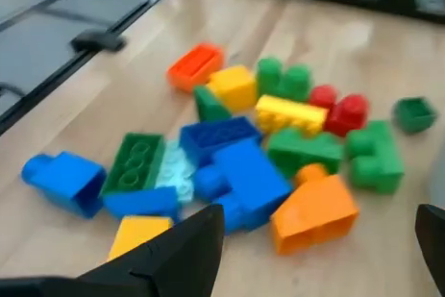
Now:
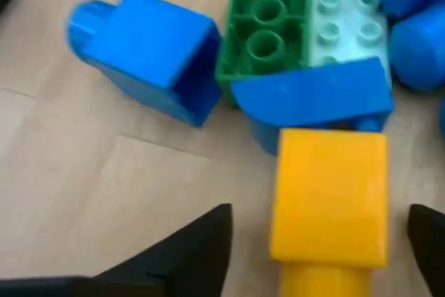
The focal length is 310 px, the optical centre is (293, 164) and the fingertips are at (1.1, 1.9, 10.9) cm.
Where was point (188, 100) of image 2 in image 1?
[83, 204]
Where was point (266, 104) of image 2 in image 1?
[120, 205]
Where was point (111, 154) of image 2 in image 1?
[34, 233]
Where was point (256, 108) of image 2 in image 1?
[115, 207]
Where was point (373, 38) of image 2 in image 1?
[186, 176]
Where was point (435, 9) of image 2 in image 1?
[209, 165]
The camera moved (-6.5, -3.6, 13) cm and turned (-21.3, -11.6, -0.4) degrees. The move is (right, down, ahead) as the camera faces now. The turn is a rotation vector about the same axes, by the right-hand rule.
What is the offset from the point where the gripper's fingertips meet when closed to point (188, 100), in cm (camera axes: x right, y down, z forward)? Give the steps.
In image 1: (83, 204)
Lens distortion: small, but the point shifts too little to triangulate reliably
Depth ≈ 11.3 cm
Right of the camera = (x − centre x) × depth ÷ focal length = (188 − 293) × 11.3 ÷ 310 = -3.8 cm
Down from the camera = (y − centre y) × depth ÷ focal length = (100 − 164) × 11.3 ÷ 310 = -2.3 cm
From the fingertips = (right, down, depth) − fingertips = (-3.8, -2.3, 11.3) − (1.1, 1.9, 10.9) = (-4.9, -4.2, 0.4) cm
If I closed now, would that point be between the fingertips? no
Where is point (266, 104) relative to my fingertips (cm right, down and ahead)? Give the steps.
In image 1: (120, 205)
Lens distortion: small
Without the rotation = (120, 205) rotated by (21.3, 11.6, 0.4) degrees = (193, 88)
Parallax in x = 193 − 266 = -73 px
Pixels from centre = 193 − 293 = -100 px
Depth = (focal length × move right − pixels from centre × move ahead) ÷ parallax = (310 × (-6.5) − (-100) × 13) ÷ (-73) = (-2015 − (-1300)) ÷ (-73) = -715 ÷ (-73) = 9.8 cm
Right of the camera = (x − centre x) × depth ÷ focal length = (266 − 293) × 9.8 ÷ 310 = -0.9 cm
Down from the camera = (y − centre y) × depth ÷ focal length = (104 − 164) × 9.8 ÷ 310 = -1.9 cm
From the fingertips = (right, down, depth) − fingertips = (-0.9, -1.9, 9.8) − (1.1, 1.9, 10.9) = (-2.0, -3.8, -1.1) cm
If I closed now, would that point be between the fingertips? no
